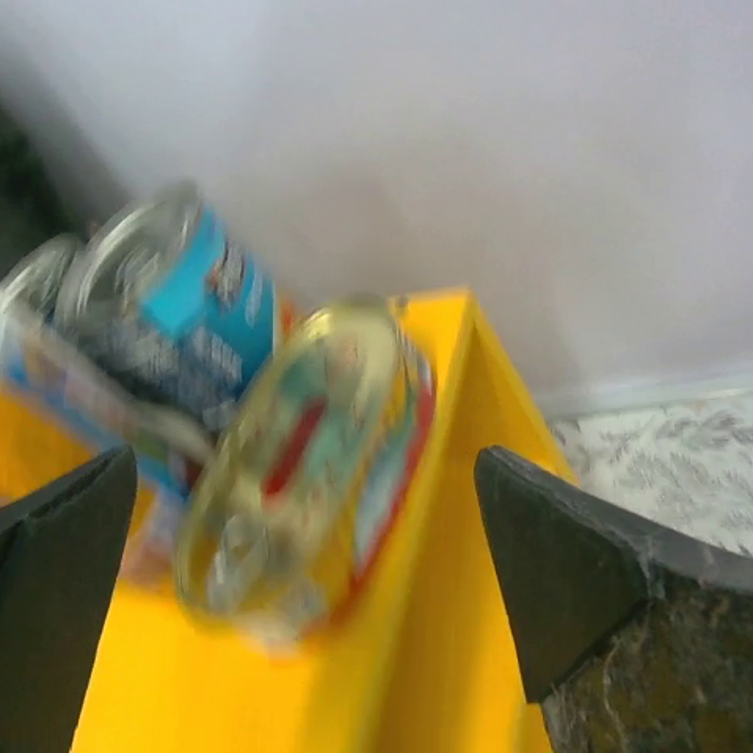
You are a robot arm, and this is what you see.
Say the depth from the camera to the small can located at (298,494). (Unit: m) Depth: 0.228 m.
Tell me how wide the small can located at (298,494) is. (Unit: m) My estimate is 0.077 m.
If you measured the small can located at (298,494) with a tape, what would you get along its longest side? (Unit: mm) Looks like 137 mm.
